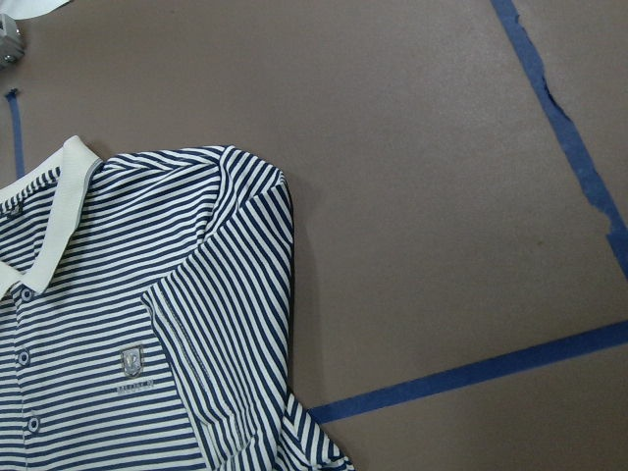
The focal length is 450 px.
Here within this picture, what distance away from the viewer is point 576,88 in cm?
24.2

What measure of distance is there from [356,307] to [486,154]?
113mm

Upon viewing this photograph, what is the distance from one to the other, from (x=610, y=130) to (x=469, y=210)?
0.261ft

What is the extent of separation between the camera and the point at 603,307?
219 mm

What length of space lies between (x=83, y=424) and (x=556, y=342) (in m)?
0.31

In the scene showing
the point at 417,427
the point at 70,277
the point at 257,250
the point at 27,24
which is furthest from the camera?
the point at 27,24

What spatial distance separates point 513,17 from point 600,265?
0.486ft

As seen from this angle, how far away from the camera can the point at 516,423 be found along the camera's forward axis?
224 millimetres

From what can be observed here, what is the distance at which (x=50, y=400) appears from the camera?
33.4cm

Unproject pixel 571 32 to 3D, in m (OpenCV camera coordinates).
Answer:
(0.141, -0.110, 0.248)

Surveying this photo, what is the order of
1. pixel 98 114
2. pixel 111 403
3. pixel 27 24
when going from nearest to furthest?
1. pixel 111 403
2. pixel 98 114
3. pixel 27 24

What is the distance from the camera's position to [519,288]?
0.23 m

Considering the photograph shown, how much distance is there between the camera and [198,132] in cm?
33.4

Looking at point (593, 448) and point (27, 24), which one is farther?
point (27, 24)

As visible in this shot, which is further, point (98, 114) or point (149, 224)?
point (98, 114)

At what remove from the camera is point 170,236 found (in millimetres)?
322

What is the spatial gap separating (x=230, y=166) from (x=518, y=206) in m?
0.18

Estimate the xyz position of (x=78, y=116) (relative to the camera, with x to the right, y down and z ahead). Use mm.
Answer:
(-201, -100, 386)

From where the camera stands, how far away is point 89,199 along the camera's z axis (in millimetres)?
350

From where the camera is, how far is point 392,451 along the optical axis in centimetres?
24.3

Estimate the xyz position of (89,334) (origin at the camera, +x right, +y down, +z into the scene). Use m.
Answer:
(-0.166, 0.074, 0.334)

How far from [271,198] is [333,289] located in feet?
0.23

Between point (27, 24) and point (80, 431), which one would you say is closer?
point (80, 431)
